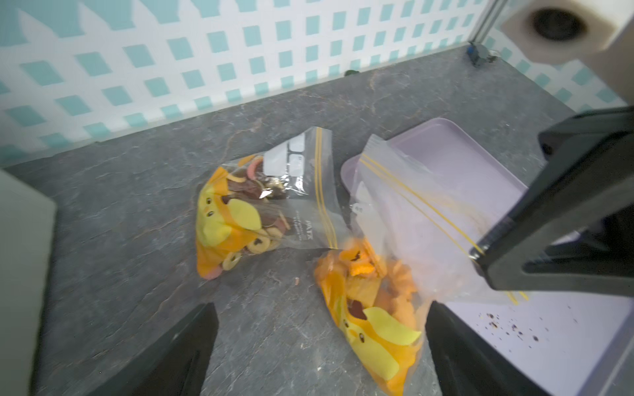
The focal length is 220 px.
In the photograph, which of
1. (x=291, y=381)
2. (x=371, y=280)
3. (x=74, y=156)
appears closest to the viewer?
(x=371, y=280)

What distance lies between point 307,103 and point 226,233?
0.984 ft

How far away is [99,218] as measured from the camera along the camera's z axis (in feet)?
0.990

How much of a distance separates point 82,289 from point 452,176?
54.0 cm

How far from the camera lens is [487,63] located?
580 mm

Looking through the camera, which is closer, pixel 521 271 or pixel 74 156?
pixel 521 271

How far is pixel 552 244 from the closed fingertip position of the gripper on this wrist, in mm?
119

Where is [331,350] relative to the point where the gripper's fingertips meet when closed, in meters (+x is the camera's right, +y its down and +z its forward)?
(0.013, 0.118, 0.155)

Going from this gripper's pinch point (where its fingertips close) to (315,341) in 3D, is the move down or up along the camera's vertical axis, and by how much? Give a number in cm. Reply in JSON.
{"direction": "down", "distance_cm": 11.0}

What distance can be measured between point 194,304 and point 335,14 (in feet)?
1.696

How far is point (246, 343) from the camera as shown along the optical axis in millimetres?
248

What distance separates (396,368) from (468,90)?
561 mm

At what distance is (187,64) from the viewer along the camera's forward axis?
379 millimetres

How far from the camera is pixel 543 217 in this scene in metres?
0.099

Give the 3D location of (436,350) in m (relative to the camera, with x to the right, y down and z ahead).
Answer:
(0.047, 0.060, 0.089)

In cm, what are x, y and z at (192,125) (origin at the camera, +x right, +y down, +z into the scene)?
(-22.8, -11.0, 39.6)

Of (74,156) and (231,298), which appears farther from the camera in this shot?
(74,156)

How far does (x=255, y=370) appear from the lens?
0.777 ft

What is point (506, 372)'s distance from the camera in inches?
2.43

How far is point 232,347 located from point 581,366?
0.403 m

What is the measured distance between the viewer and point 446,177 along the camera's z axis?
38.2 centimetres

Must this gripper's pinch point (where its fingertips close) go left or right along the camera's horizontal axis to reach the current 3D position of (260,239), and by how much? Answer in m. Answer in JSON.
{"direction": "left", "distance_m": 0.073}

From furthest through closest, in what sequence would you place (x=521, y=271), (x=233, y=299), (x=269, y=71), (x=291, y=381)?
(x=269, y=71), (x=233, y=299), (x=291, y=381), (x=521, y=271)

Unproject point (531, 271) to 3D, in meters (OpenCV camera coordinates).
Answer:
(0.101, 0.036, 0.106)

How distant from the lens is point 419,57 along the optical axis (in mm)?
571

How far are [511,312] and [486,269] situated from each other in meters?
0.262

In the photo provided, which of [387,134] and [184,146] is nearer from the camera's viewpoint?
[184,146]
